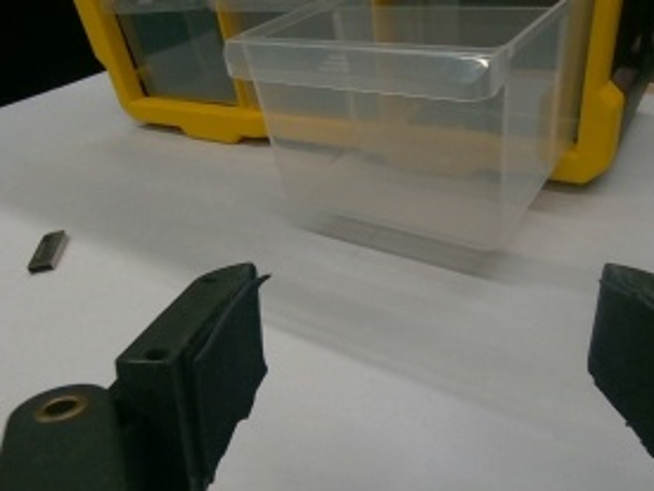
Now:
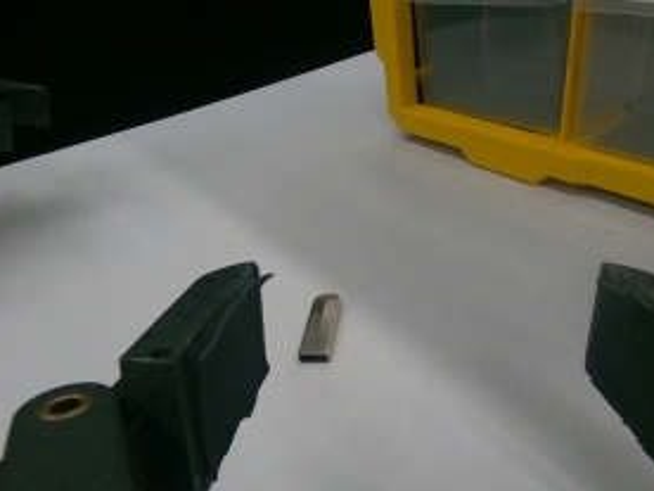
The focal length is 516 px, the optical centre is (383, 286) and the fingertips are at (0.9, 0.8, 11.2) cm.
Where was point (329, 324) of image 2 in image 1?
[56, 248]
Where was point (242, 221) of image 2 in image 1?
out of view
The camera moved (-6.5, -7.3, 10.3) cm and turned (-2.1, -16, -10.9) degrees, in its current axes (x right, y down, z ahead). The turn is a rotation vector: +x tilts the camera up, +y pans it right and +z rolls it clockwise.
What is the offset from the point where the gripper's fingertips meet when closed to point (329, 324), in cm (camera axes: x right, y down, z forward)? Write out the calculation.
In image 1: (56, 248)
Lens distortion: small
Corrected for the turn = (56, 248) rotated by (2.1, 16, 10.9) degrees = (242, 193)
Disparity in y = 193 - 324 = -131 px
Pixels from centre = 193 - 286 = -93 px
Depth = (focal length × move down - pixels from centre × move ahead) / disparity = (516 × (-7.3) - (-93) × 10.3) / (-131) = (-3766.8 - (-957.9)) / (-131) = -2808.9 / (-131) = 21.4 cm
Right of the camera = (x - centre x) × depth / focal length = (329 - 383) × 21.4 / 516 = -2.2 cm
Down from the camera = (y - centre y) × depth / focal length = (324 - 286) × 21.4 / 516 = 1.6 cm
From the fingertips = (right, down, depth) - fingertips = (-2.2, 1.6, 21.4) - (0.9, 0.8, 11.2) = (-3.1, 0.8, 10.2) cm
Between the fingers? no
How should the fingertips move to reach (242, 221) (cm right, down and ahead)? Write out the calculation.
In image 1: out of view, so can't triangulate
Depth ≈ 29.5 cm
Right of the camera = (x - centre x) × depth / focal length = (242 - 383) × 29.5 / 516 = -8.1 cm
Down from the camera = (y - centre y) × depth / focal length = (221 - 286) × 29.5 / 516 = -3.7 cm
From the fingertips = (right, down, depth) - fingertips = (-8.1, -3.7, 29.5) - (0.9, 0.8, 11.2) = (-9.0, -4.5, 18.3) cm
Between the fingers? no
